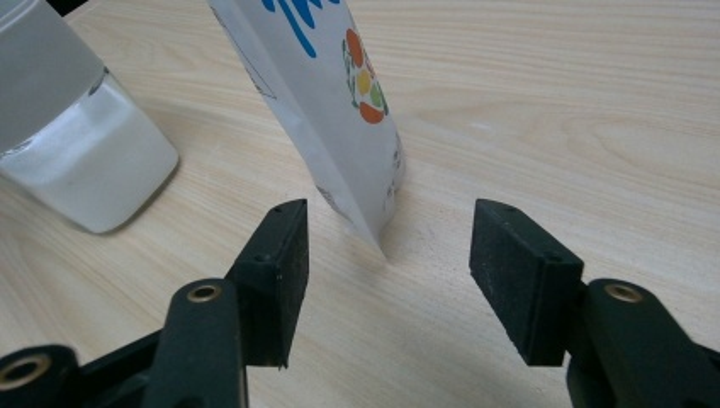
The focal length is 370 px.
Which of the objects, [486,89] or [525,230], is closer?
[525,230]

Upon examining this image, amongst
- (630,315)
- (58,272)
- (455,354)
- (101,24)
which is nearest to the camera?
(630,315)

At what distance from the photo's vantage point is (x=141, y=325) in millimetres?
172

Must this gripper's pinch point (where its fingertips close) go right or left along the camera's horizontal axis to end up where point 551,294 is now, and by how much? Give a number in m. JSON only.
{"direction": "right", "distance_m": 0.028}

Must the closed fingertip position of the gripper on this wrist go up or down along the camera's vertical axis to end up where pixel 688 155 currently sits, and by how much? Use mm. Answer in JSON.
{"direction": "up", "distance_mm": 28}

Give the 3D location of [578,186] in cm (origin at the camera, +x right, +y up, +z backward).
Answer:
(9.8, 0.8, -16.4)

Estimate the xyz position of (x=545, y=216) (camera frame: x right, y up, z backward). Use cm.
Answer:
(8.1, -0.6, -15.9)

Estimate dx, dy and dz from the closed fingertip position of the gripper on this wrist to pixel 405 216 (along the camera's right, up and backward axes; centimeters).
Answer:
(1.3, 0.0, -6.2)

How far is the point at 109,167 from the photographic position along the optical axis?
0.195 m

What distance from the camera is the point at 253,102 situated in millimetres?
255

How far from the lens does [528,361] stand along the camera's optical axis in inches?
2.96

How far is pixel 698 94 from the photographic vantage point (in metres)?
0.179

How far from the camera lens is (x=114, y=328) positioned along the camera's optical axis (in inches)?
6.87

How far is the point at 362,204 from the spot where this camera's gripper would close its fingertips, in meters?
0.022

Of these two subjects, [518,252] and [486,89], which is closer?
[518,252]

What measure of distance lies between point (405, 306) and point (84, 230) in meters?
0.197

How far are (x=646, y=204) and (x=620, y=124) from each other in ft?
0.155

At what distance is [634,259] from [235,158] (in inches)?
8.12

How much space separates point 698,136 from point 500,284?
15.2 centimetres

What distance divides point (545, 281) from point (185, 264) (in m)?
0.171

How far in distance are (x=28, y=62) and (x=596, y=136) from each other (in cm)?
25.7

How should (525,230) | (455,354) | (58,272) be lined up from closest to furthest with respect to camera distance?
(525,230)
(455,354)
(58,272)

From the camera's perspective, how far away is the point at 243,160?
0.731 ft

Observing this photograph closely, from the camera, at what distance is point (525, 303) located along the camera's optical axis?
75 millimetres

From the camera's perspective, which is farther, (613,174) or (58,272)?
(58,272)

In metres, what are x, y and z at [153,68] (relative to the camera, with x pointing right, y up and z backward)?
(-0.178, 0.116, -0.317)

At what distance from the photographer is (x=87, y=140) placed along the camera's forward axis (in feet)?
0.599
